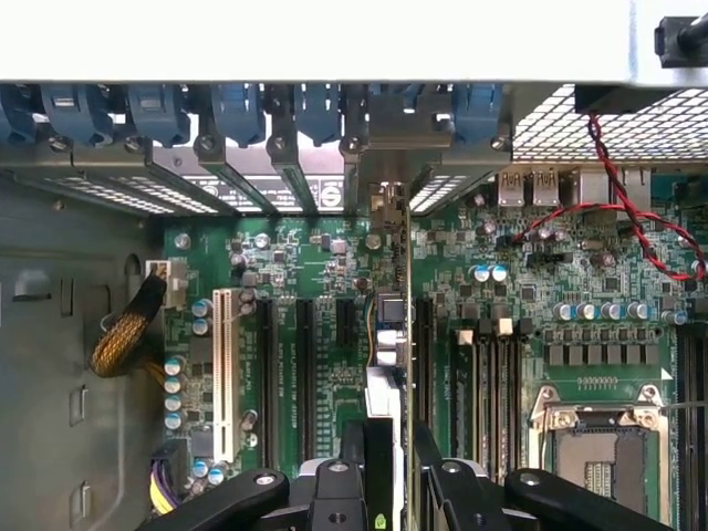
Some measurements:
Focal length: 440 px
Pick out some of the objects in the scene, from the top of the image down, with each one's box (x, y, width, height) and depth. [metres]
blue plastic clip: [211, 83, 55, 65], 0.106 m
blue plastic clip: [294, 83, 48, 64], 0.107 m
blue plastic clip: [41, 84, 72, 62], 0.106 m
blue plastic clip: [127, 84, 64, 63], 0.106 m
blue plastic clip: [451, 84, 51, 61], 0.107 m
green motherboard: [165, 204, 537, 320], 0.229 m
white PCI slot: [212, 289, 27, 173], 0.216 m
black PCIe slot: [414, 298, 21, 129], 0.228 m
black memory slot: [335, 299, 22, 48], 0.227 m
black PCIe slot: [295, 300, 22, 162], 0.228 m
black PCIe slot: [257, 300, 22, 169], 0.228 m
black PCIe slot: [676, 325, 32, 206], 0.231 m
black memory slot: [448, 331, 12, 127], 0.230 m
black memory slot: [507, 337, 16, 136], 0.229 m
black memory slot: [487, 341, 16, 141], 0.227 m

